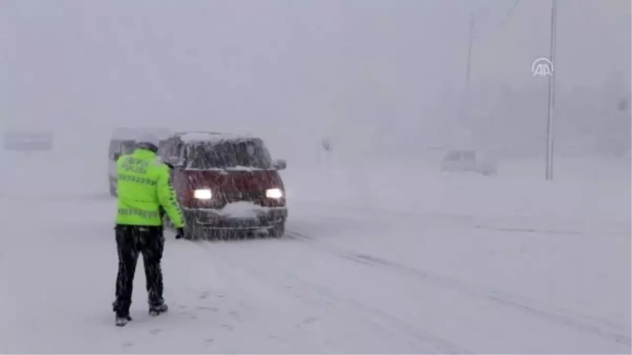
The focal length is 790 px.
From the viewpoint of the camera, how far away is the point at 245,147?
14.9 m

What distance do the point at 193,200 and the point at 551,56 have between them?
2047 centimetres

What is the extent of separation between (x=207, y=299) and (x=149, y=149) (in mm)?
1998

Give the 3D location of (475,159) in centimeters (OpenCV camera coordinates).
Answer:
(1031, -116, 5109)

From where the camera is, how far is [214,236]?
47.6ft

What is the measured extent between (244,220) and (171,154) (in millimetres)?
2679

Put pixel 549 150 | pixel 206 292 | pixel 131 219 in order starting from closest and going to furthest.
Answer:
pixel 131 219, pixel 206 292, pixel 549 150

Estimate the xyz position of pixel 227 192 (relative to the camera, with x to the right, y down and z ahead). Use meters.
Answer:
(-1.52, 0.25, 13.52)

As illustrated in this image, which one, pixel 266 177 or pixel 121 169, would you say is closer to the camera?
pixel 121 169

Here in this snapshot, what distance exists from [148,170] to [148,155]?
0.57ft

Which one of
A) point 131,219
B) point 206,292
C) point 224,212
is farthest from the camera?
point 224,212

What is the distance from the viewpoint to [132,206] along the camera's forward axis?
7.46 m

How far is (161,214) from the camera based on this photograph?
755 cm

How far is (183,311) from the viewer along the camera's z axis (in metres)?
8.11

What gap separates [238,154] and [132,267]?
7342 millimetres

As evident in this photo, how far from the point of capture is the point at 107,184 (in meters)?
38.3

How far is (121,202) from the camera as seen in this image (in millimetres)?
7527

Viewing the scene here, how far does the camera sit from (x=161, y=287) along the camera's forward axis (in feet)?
25.9

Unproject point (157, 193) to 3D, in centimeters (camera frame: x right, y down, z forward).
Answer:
(-151, 15, 751)

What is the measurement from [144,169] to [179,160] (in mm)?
7043

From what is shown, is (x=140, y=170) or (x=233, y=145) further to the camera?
(x=233, y=145)

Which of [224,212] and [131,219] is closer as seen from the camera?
[131,219]

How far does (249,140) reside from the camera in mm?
14938
